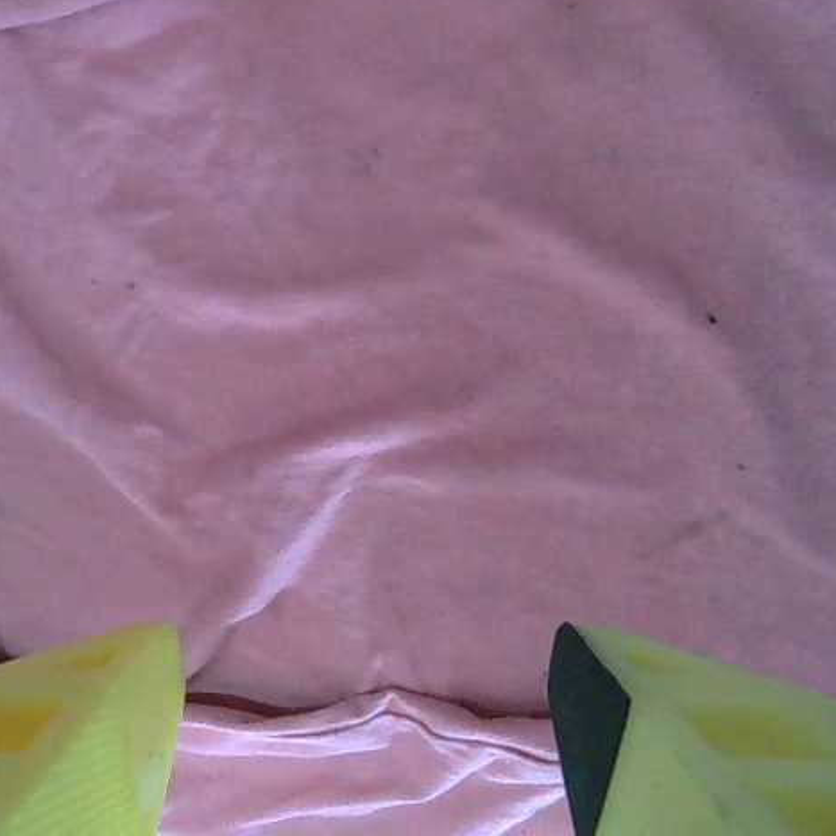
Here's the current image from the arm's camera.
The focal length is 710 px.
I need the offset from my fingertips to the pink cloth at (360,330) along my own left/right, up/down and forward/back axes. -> left by 0.2 cm, up by 0.1 cm and forward by 12.3 cm
